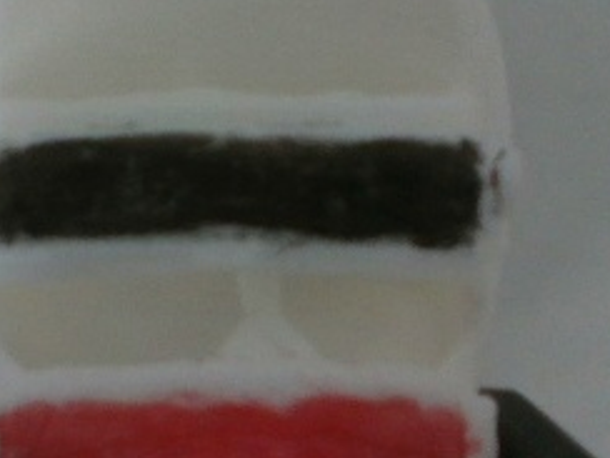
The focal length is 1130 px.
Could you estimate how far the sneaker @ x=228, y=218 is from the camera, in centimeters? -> Approximately 9.1 cm.
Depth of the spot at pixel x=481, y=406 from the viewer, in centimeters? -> Approximately 11.8 cm.
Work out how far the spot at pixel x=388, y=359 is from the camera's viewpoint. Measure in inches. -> Approximately 3.7 in.
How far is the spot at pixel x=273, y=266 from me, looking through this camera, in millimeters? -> Approximately 92 mm.
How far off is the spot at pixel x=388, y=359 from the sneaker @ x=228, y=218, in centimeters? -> Approximately 1.7 cm.
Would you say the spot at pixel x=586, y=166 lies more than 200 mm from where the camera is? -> Nope.
